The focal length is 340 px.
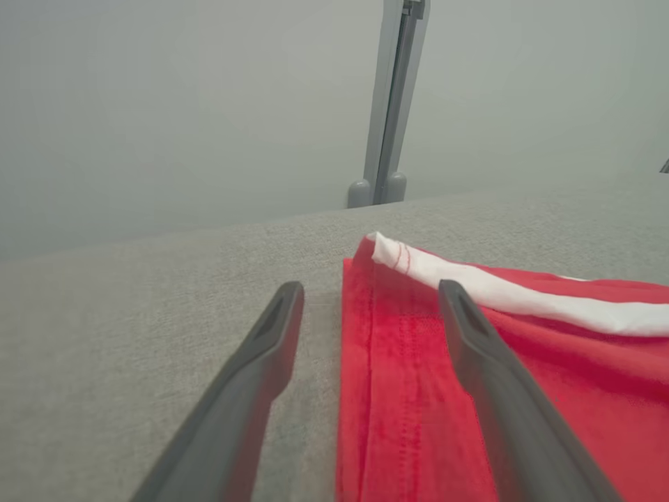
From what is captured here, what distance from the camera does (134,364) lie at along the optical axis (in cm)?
15.1

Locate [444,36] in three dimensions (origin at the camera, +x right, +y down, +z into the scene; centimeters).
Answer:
(15.7, -30.8, 48.2)

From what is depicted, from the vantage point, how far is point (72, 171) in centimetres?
41.4

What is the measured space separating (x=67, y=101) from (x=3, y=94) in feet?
0.17

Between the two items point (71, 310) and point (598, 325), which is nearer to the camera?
point (598, 325)

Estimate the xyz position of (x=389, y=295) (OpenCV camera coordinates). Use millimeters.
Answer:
(25, 21, 155)

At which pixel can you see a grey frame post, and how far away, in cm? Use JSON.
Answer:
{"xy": [391, 98], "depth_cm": 52.0}

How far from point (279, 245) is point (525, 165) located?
0.68 m

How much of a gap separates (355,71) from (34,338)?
17.39 inches

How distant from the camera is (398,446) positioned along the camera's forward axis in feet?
0.35

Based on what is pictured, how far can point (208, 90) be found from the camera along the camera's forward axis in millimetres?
415

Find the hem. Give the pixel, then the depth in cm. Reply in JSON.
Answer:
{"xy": [377, 363], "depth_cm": 13.4}

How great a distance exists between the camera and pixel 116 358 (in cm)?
15.3

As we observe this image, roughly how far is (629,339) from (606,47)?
2.340 feet

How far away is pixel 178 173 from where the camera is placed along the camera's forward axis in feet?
1.51

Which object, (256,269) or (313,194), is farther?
(313,194)

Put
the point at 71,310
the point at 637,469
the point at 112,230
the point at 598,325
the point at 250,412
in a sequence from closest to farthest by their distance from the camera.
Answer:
the point at 250,412, the point at 637,469, the point at 598,325, the point at 71,310, the point at 112,230

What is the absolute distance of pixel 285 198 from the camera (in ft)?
1.78

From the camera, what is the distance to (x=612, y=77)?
2.062 feet
